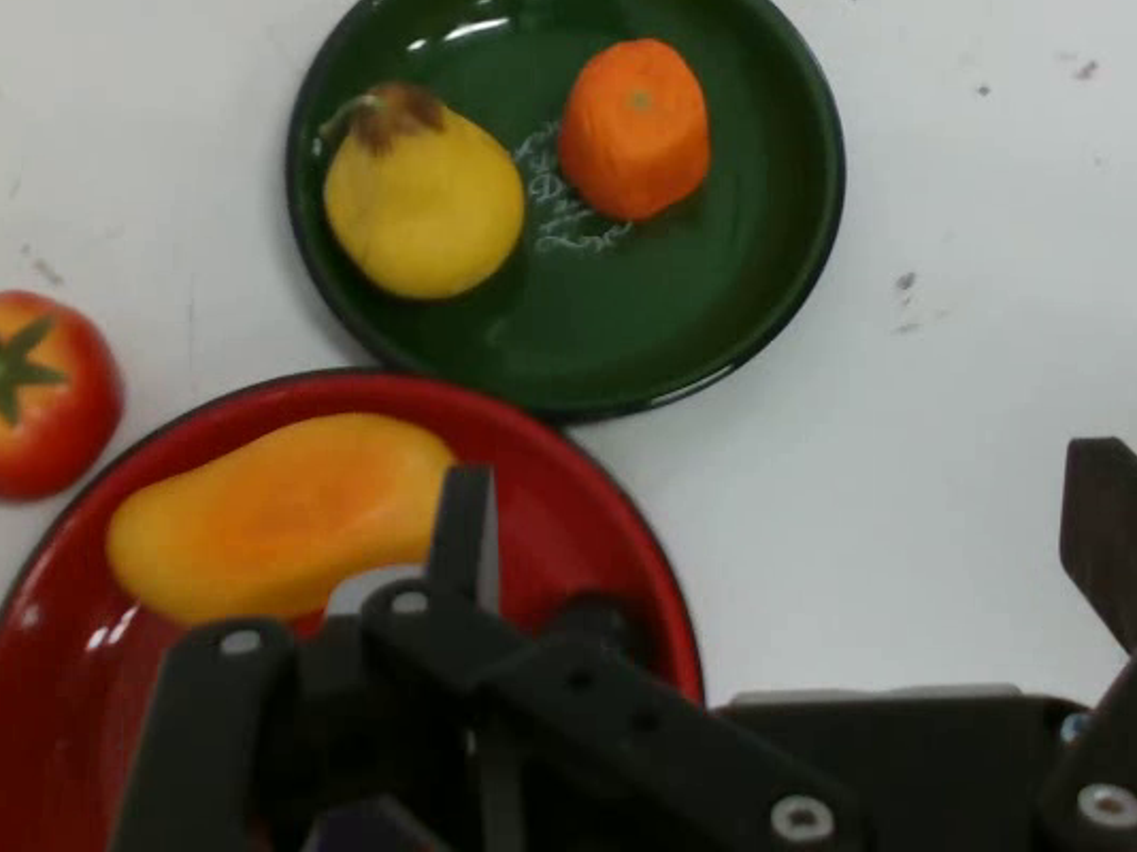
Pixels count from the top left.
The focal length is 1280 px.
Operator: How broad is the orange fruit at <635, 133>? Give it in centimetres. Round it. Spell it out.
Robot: Six centimetres.
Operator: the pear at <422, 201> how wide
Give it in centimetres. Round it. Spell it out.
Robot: Seven centimetres.
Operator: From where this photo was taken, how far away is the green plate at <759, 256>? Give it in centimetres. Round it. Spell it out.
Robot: Fifty-two centimetres.
